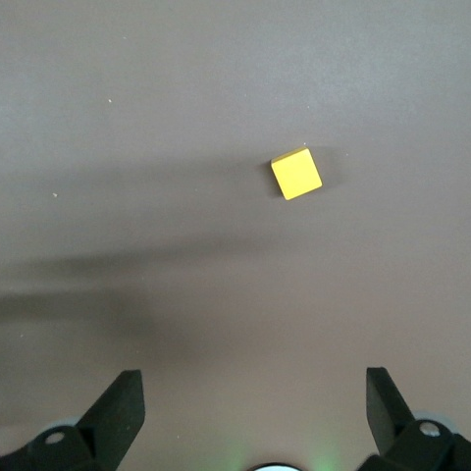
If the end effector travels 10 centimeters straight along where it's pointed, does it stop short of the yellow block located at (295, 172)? Yes.
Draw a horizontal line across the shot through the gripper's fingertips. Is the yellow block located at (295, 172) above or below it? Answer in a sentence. The yellow block located at (295, 172) appears above the gripper's fingertips in the shot.
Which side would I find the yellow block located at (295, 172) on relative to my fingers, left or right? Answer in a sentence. Relative to the end effector, the yellow block located at (295, 172) falls on the right.
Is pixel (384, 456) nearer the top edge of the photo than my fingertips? No.
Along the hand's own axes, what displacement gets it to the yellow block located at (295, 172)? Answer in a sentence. In gripper coordinates, the offset from the fingertips to the yellow block located at (295, 172) is 3.3 centimeters right, 10.3 centimeters up and 31.7 centimeters forward.
